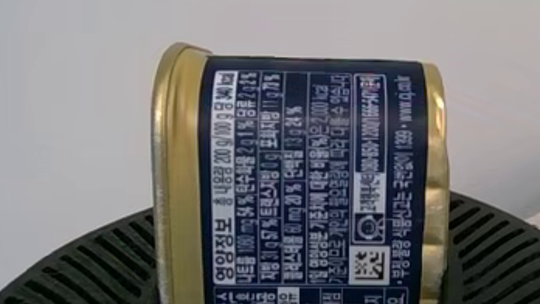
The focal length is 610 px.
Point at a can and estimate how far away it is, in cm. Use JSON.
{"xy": [303, 168], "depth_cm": 9.7}
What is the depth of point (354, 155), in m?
0.098
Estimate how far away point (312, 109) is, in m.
0.097
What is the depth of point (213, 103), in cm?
9.6
